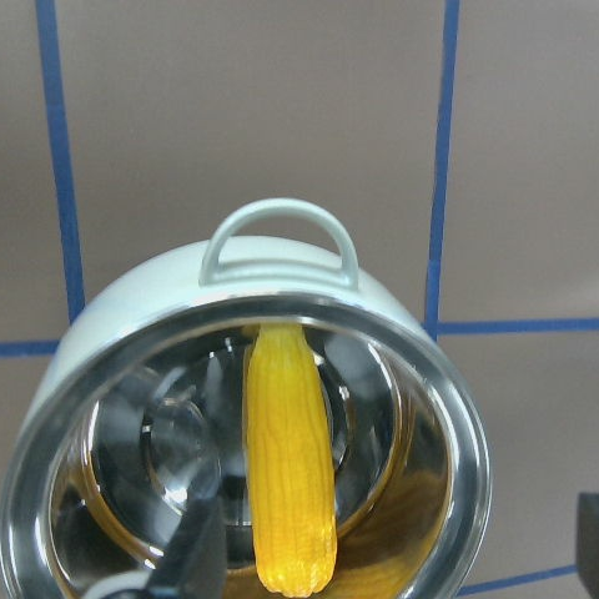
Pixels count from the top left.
### In this picture, the corn @ 290,464 is left of the gripper or right?
left

### What's the remaining forward stroke to the corn @ 290,464?
approx. 14.6 cm

